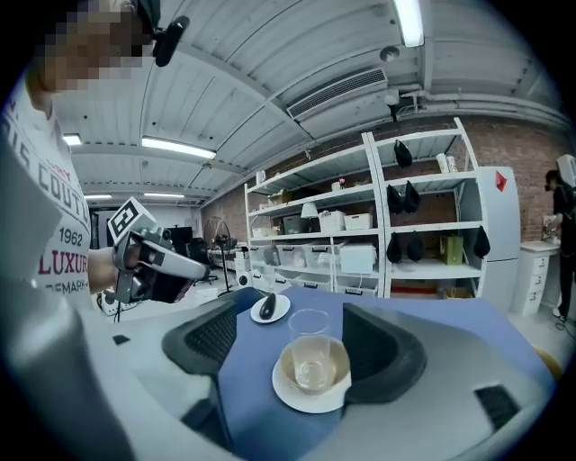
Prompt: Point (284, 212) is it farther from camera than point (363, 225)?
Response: yep

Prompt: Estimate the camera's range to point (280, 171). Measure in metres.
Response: 2.53

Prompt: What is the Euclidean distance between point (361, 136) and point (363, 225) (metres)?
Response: 1.47

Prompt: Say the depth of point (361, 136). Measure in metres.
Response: 1.59

